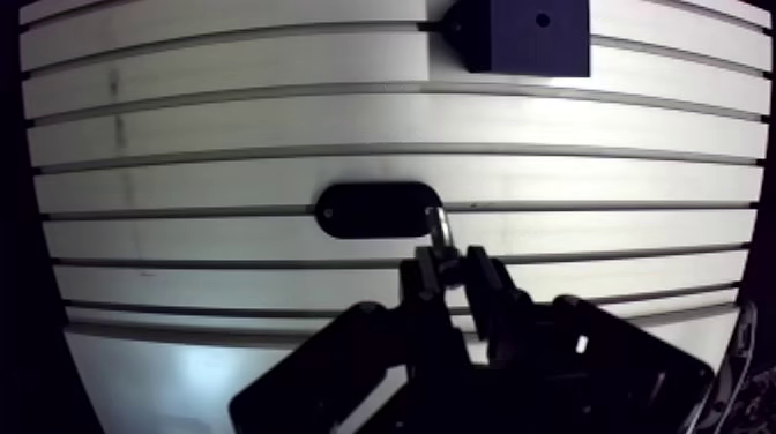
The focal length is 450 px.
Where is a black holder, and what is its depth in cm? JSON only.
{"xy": [370, 210], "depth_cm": 35.8}
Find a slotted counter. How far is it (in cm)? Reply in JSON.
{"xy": [231, 128], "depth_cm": 35.0}
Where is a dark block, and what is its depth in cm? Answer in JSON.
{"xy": [509, 47], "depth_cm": 26.4}
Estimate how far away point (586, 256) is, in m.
0.389
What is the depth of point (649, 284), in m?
0.394
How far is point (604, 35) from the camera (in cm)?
32.1
